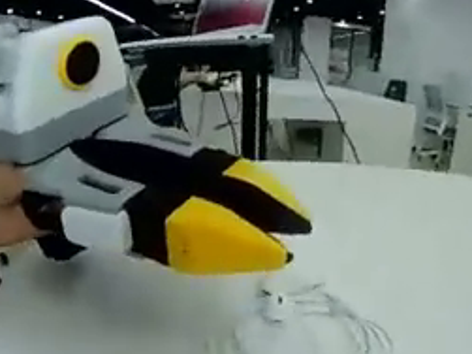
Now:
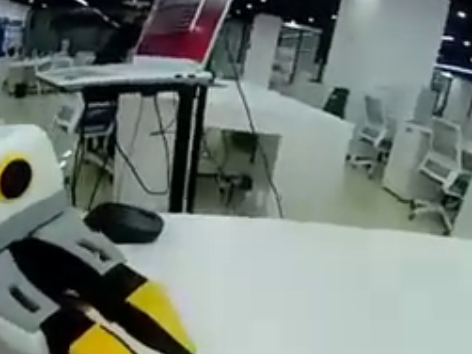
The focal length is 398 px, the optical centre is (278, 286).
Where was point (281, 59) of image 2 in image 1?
[335, 60]
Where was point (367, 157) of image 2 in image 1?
[432, 147]
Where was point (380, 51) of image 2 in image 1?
[432, 40]
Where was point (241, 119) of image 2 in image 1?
[304, 107]
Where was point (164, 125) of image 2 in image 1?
[230, 116]
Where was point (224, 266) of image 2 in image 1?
[307, 192]
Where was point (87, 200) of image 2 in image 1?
hidden
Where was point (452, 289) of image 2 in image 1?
out of view
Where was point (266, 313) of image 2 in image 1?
[356, 225]
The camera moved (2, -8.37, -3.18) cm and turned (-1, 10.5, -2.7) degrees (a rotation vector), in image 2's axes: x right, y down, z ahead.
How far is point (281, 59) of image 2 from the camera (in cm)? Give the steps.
Same point in image 1: (335, 60)
Lens distortion: too large to triangulate
Depth by eye ≈ 502.4 cm
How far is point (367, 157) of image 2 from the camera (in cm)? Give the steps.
Same point in image 1: (432, 147)
Lens distortion: too large to triangulate
Depth by eye ≈ 430.0 cm
